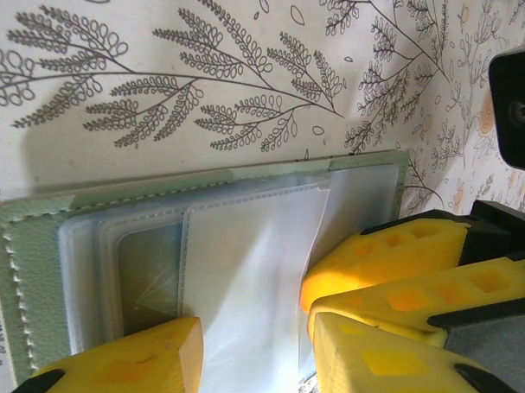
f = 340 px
claw alignment to the pale sage-green bifold wallet at (6,260): 5.1 centimeters left, 3.3 centimeters up.
